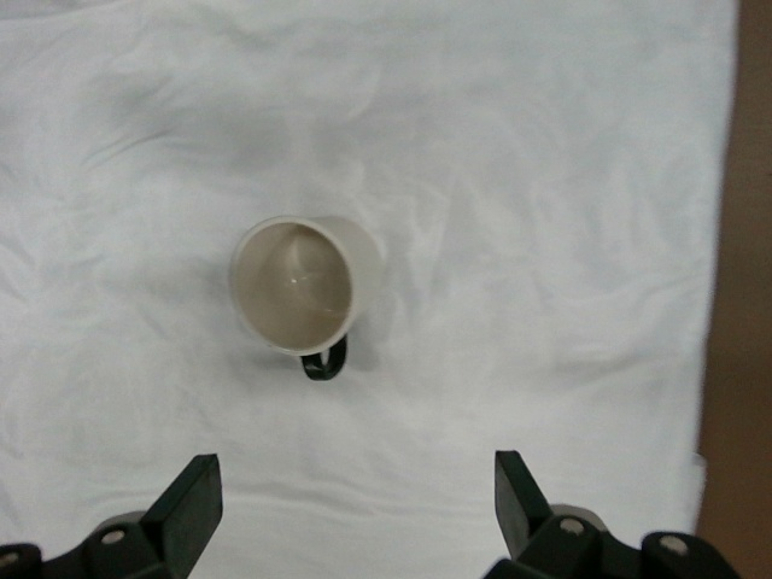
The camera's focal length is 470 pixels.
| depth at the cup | 38.4 centimetres |
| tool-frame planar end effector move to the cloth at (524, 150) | right by 11.6 centimetres and up by 14.4 centimetres |
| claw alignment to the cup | left by 5.4 centimetres and up by 4.6 centimetres |
